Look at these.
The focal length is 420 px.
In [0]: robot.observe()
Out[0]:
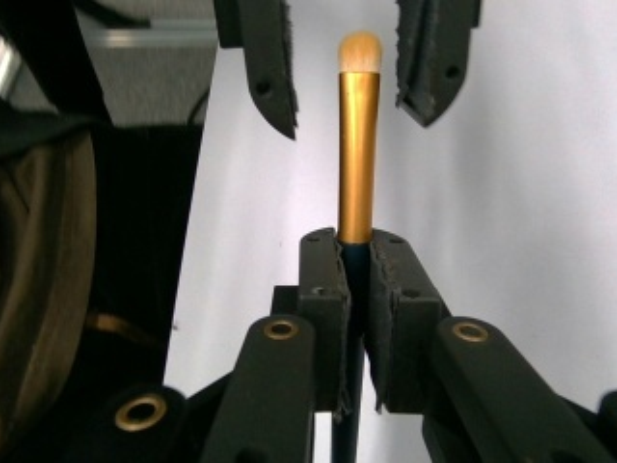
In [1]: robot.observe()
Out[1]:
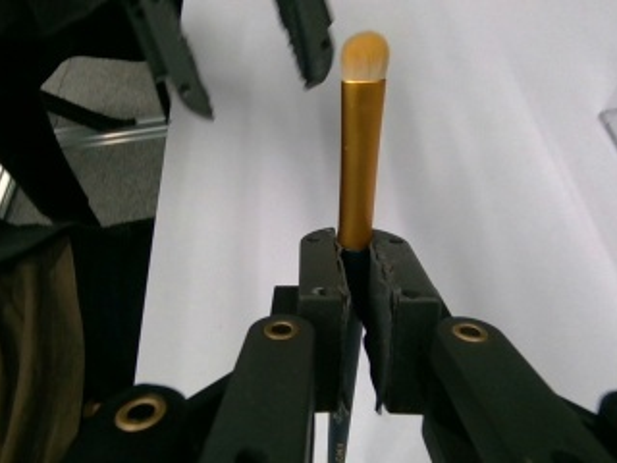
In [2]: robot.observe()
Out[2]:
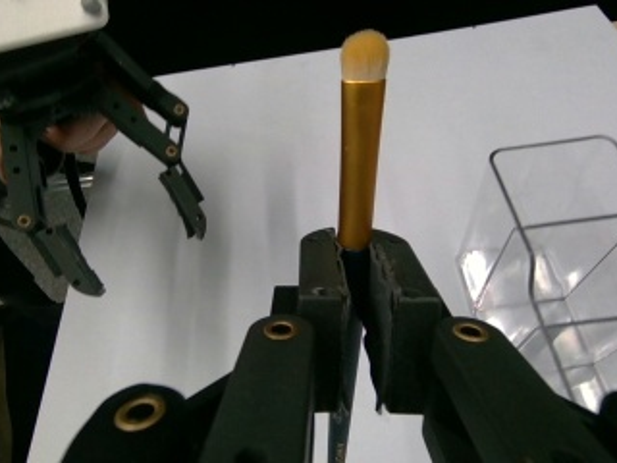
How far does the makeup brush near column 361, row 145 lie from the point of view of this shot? about 7.7 cm
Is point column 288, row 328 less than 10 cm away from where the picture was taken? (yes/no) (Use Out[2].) yes
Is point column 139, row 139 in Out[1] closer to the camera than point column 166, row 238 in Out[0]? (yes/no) no
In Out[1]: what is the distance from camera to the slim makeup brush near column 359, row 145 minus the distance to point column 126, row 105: about -122.7 cm
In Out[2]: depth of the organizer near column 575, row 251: about 22.3 cm
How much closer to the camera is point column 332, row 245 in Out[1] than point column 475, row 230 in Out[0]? 10.6 cm
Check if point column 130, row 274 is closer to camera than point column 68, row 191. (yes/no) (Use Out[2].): yes
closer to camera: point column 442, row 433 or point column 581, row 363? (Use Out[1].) point column 442, row 433
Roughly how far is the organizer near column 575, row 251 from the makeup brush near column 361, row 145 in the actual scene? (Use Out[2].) about 20.0 cm
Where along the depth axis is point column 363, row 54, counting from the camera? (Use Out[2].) about 6.9 cm
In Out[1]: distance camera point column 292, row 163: about 27.7 cm
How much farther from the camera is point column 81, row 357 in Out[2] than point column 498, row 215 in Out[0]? 9.3 cm
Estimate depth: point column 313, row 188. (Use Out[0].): about 20.3 cm
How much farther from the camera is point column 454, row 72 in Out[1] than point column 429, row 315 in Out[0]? 23.6 cm
